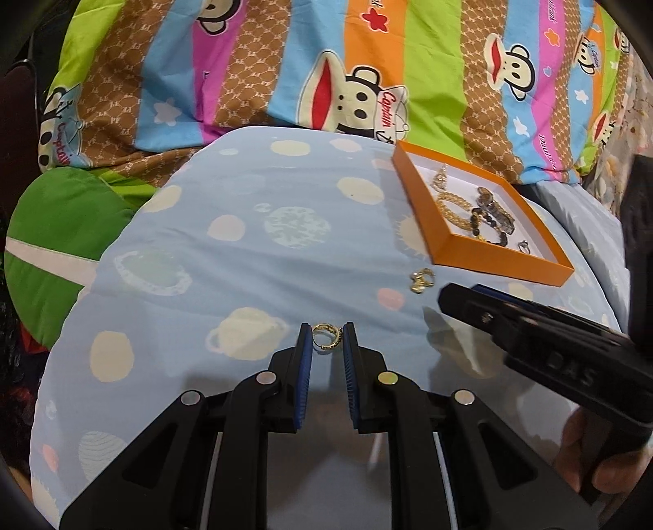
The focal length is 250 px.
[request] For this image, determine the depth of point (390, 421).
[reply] roughly 6.4 cm
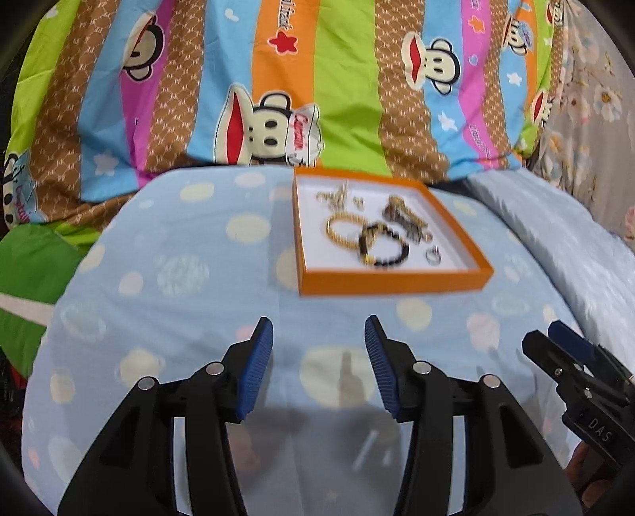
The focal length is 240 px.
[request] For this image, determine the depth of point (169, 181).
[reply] roughly 32.7 cm
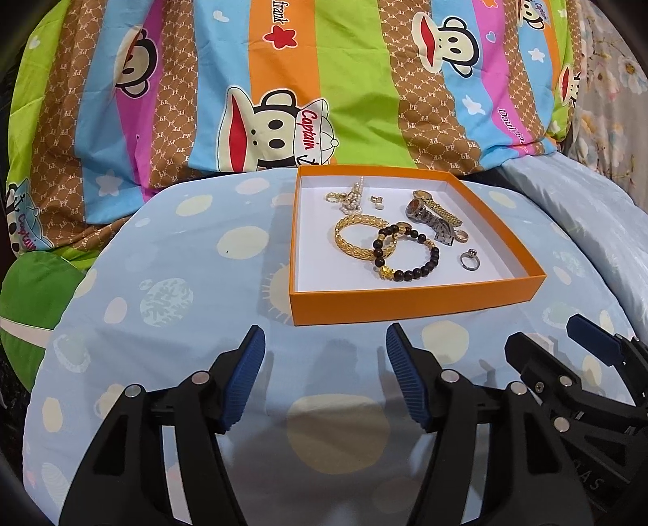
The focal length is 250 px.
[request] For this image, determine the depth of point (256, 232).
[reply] roughly 23.5 cm
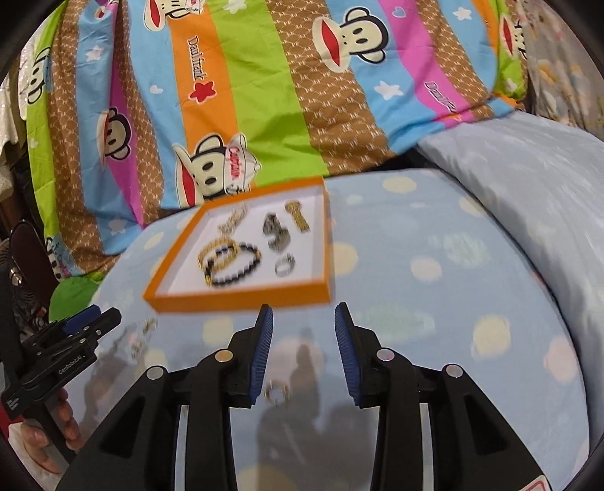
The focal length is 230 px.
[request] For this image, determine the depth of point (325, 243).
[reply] roughly 22.1 cm
